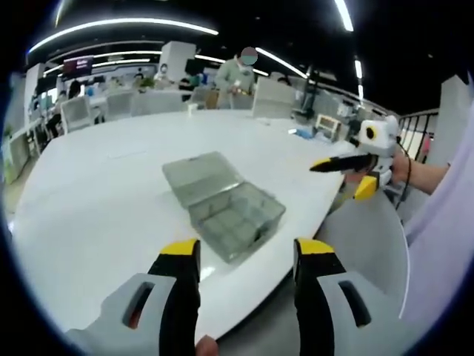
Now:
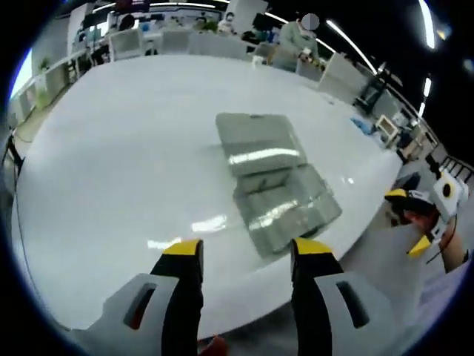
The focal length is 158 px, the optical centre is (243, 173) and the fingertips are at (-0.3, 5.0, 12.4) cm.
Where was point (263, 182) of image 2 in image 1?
[210, 206]
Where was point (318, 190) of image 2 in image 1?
[261, 200]
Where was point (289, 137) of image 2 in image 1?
[225, 166]
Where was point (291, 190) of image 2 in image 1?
[238, 207]
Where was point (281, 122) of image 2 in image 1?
[215, 157]
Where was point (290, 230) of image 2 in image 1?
[246, 237]
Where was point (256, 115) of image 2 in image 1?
[192, 158]
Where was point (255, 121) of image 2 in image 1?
[193, 162]
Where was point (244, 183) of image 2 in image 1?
[195, 212]
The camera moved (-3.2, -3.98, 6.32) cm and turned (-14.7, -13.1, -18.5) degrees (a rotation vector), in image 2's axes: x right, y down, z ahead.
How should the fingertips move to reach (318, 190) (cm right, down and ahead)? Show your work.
Same point in image 1: (261, 200)
Lens distortion: too large to triangulate
Estimated depth ≈ 27.6 cm
Right of the camera ≈ 14.4 cm
Down from the camera ≈ 3.4 cm
Offset = (right, down, depth) - fingertips = (14.4, 3.4, 27.6) - (-0.3, 5.0, 12.4) = (14.7, -1.6, 15.2) cm
Would closing now pinch that exact spot? no
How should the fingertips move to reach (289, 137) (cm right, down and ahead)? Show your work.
Same point in image 1: (225, 166)
Lens distortion: too large to triangulate
Estimated depth ≈ 31.9 cm
Right of the camera ≈ 9.9 cm
Down from the camera ≈ -7.5 cm
Offset = (right, down, depth) - fingertips = (9.9, -7.5, 31.9) - (-0.3, 5.0, 12.4) = (10.2, -12.5, 19.5) cm
Would closing now pinch that exact spot? no
